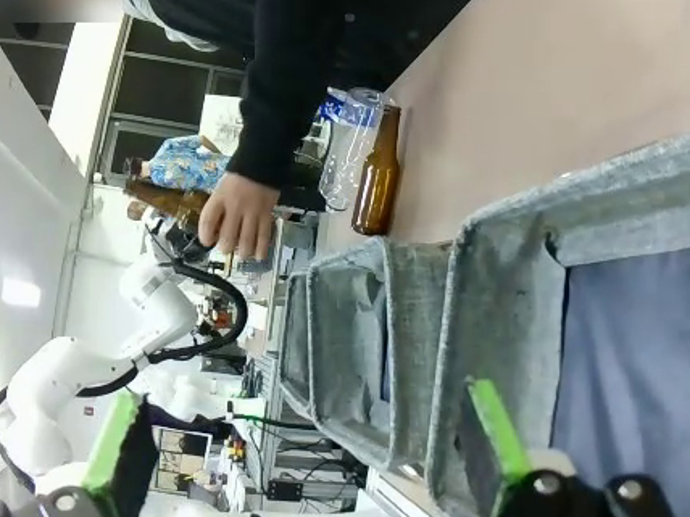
(1) Tell me by how much pixel (x=89, y=92) is farther from the camera than pixel (x=373, y=472). [mm]
Solution: 4099 millimetres
(2) Judging by depth only, is pixel (x=632, y=90) nearer to the viewer than pixel (x=511, y=306)?
Solution: yep
(3) Estimate the distance from the camera to pixel (x=294, y=477). [mm]
Solution: 2393 millimetres
